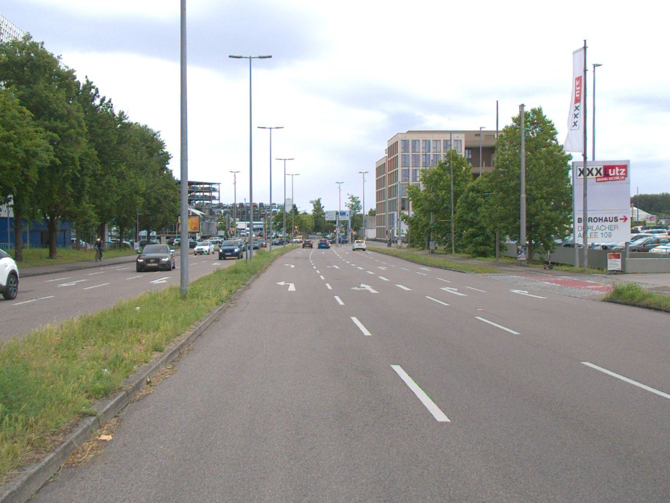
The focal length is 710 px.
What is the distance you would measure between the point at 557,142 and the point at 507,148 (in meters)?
3.77

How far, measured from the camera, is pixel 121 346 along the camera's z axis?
8465mm

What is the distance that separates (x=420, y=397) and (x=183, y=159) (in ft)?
34.8

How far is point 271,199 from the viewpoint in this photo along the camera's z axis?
70.7 meters

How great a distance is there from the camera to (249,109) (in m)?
43.0

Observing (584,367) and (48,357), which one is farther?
(584,367)

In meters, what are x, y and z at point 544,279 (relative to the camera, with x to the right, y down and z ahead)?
(9.66, 1.23, 33.24)

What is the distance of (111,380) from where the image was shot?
22.2 ft

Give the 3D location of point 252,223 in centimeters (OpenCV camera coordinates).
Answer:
(-506, -165, 4325)

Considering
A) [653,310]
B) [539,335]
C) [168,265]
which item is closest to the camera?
[539,335]

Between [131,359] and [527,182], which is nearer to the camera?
[131,359]

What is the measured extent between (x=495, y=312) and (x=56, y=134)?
3818 centimetres

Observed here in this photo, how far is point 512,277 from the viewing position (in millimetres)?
35909

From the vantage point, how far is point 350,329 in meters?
13.1

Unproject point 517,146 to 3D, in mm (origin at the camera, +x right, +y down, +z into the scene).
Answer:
(12463, -6841, 48987)

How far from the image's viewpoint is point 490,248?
60114 millimetres

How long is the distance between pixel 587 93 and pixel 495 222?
1516cm

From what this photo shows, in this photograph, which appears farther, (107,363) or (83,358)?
(83,358)

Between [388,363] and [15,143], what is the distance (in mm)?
36249

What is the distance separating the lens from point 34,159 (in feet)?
129

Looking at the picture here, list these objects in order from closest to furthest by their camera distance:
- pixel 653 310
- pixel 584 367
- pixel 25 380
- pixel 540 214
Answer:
pixel 25 380 < pixel 584 367 < pixel 653 310 < pixel 540 214

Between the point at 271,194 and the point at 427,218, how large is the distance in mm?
16824

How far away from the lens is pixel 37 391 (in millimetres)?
5364
